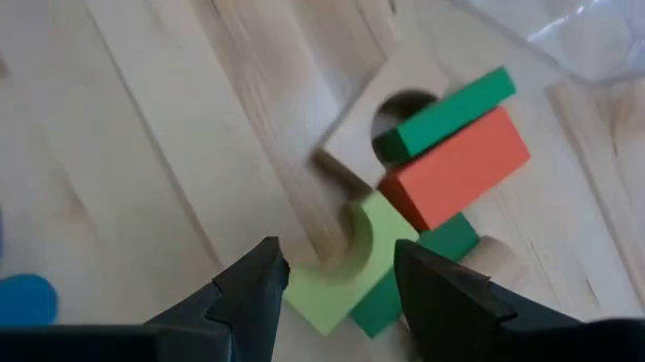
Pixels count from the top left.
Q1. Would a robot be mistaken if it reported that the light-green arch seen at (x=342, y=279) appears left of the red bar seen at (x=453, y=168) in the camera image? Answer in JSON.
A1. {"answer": "no"}

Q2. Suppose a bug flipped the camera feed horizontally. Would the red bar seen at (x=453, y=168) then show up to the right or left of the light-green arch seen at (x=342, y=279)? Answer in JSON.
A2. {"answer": "left"}

